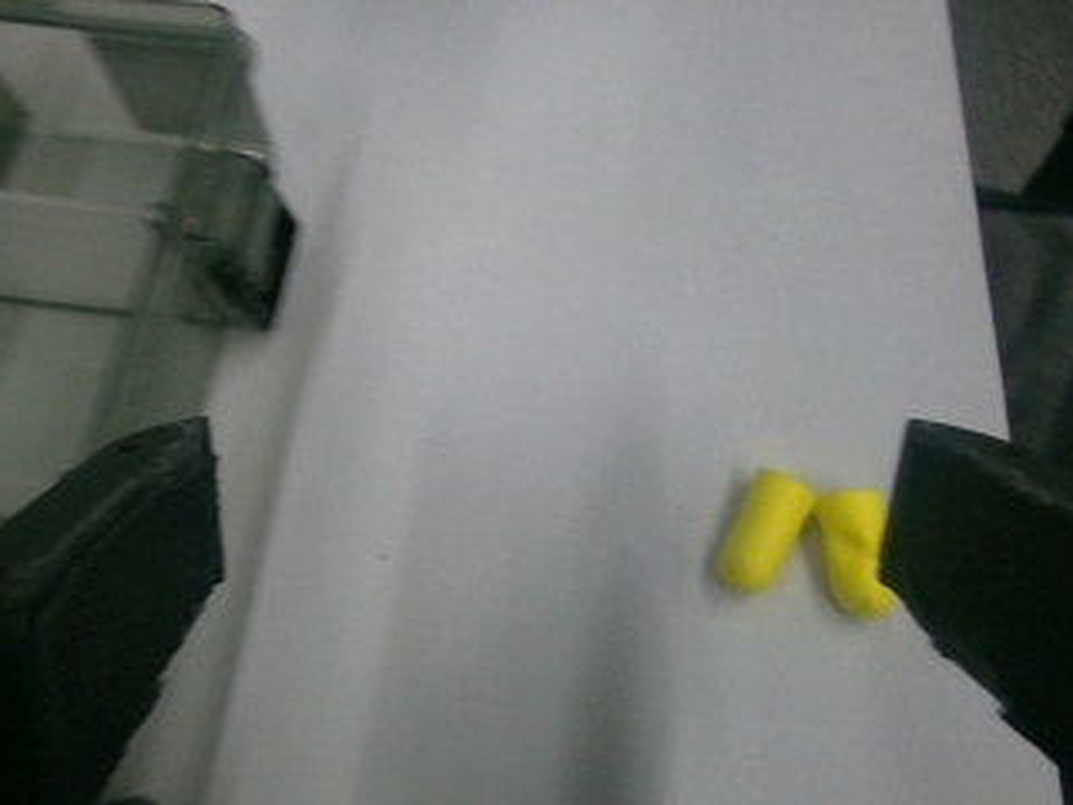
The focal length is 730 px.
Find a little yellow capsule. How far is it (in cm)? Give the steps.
Pixel: (779, 501)
Edges: (735, 588), (790, 477)
Span in the image = √((790 − 735)² + (588 − 477)²) = 124 px
Actual span ≈ 2.4 cm
Distance from the camera = focal length × actual span ÷ span in the image = 730 × 2.4 ÷ 124 = 14.1 cm
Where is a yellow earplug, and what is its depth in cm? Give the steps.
Pixel: (850, 511)
Edges: (847, 490), (861, 617)
Span in the image = √((861 − 847)² + (617 − 490)²) = 128 px
Actual span ≈ 2.5 cm
Distance from the camera = focal length × actual span ÷ span in the image = 730 × 2.5 ÷ 128 = 14.3 cm
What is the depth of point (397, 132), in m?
0.19
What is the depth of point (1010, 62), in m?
1.13
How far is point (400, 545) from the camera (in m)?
0.15
